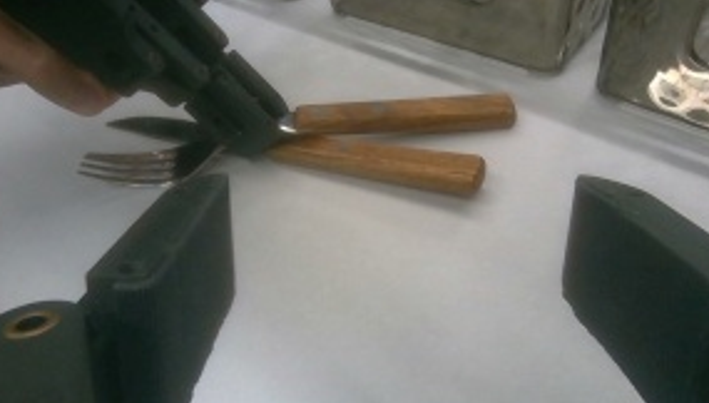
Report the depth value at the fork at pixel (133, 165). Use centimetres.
26.2cm or so.
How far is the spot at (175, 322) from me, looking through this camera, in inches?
The camera is 2.8in from the spot at (175, 322).
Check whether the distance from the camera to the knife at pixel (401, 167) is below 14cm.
no
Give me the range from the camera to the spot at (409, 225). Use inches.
It's roughly 8.6in from the lens.
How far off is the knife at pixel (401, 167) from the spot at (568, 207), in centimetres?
Best guess: 6.7cm.
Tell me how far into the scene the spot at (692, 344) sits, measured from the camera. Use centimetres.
About 7.2cm.
